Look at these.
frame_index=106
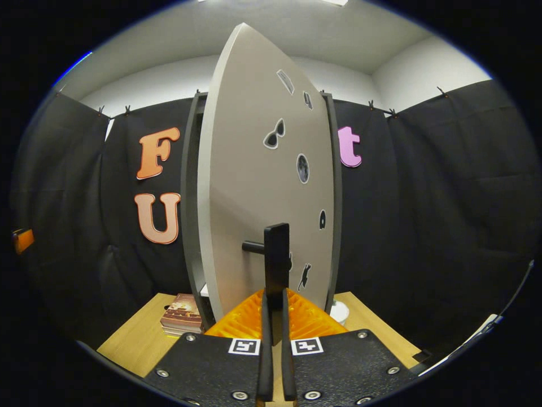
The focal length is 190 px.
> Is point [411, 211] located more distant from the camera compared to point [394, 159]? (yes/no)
No
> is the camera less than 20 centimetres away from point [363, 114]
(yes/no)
No
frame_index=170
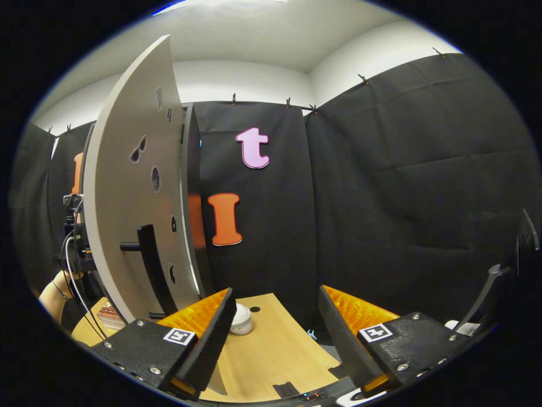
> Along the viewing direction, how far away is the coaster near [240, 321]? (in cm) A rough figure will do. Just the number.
24
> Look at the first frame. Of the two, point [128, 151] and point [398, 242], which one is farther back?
point [128, 151]
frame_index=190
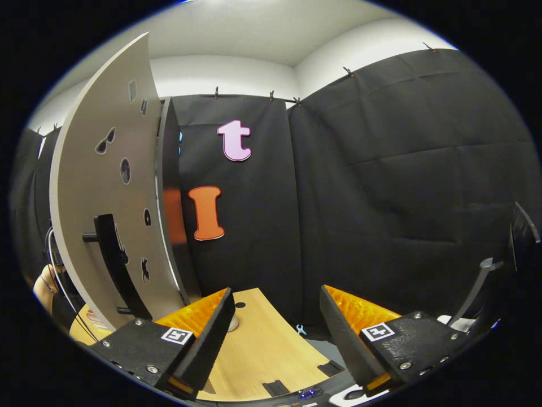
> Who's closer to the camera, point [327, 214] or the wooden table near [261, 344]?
wooden table near [261, 344]
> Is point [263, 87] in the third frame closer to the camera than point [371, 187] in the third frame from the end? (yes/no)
No
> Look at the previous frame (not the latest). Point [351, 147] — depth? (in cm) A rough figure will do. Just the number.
38
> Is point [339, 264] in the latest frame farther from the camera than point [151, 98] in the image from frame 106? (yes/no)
No
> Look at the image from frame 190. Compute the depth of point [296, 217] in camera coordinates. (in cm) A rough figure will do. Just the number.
50
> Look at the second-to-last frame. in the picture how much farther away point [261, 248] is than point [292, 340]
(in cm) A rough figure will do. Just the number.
23
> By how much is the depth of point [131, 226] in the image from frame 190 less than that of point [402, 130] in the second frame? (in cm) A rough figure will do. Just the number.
14
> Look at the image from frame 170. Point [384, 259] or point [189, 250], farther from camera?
point [384, 259]
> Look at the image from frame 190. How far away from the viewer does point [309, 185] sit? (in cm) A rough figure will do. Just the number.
47
